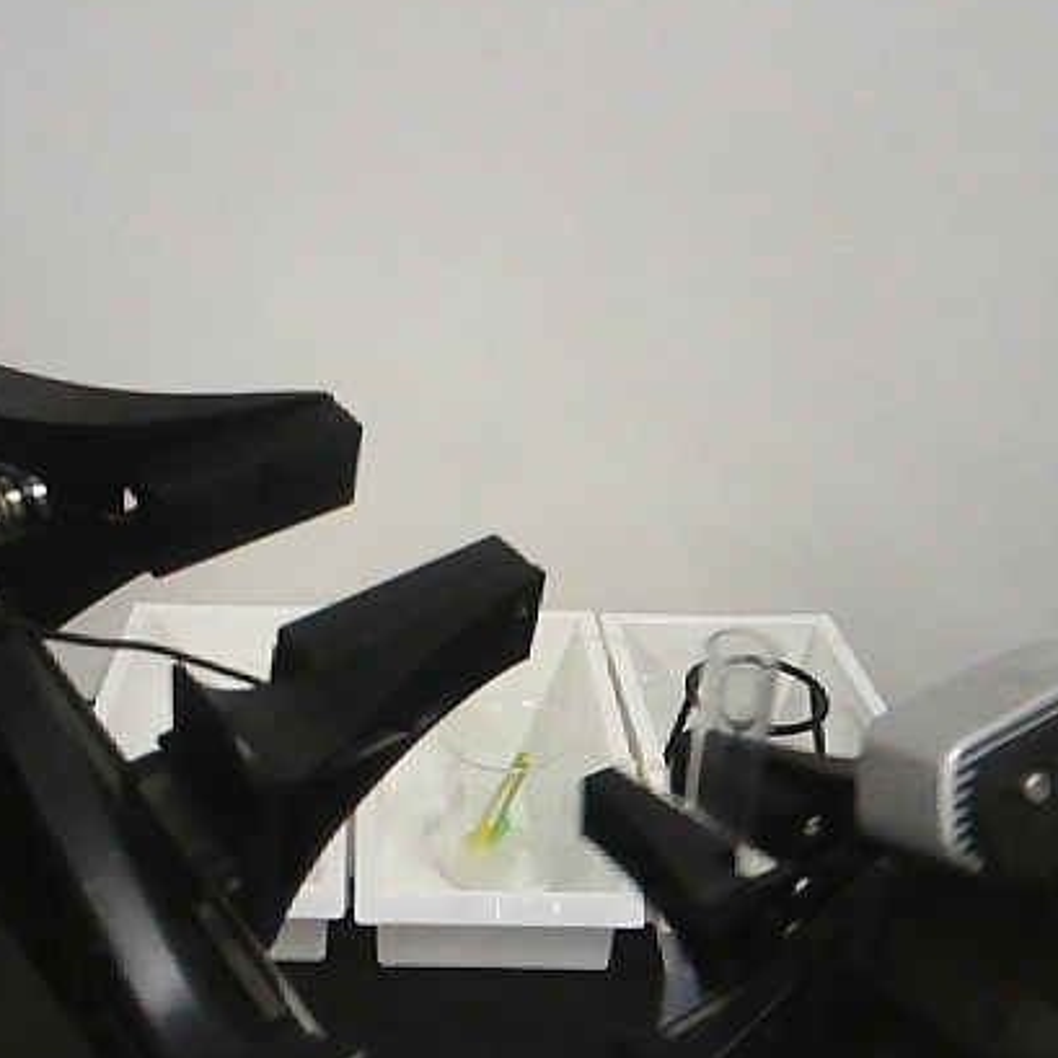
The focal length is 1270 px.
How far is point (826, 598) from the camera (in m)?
0.923
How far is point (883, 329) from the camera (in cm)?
84.6
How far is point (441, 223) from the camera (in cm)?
81.5
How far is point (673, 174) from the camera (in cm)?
80.2
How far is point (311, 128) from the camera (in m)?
0.793
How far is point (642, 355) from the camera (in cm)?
84.8
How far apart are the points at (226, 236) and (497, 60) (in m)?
0.202
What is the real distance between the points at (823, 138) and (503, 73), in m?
0.206
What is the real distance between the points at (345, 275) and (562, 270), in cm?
14.2
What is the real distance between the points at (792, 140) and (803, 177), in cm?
2.3
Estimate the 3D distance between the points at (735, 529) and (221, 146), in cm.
43.4
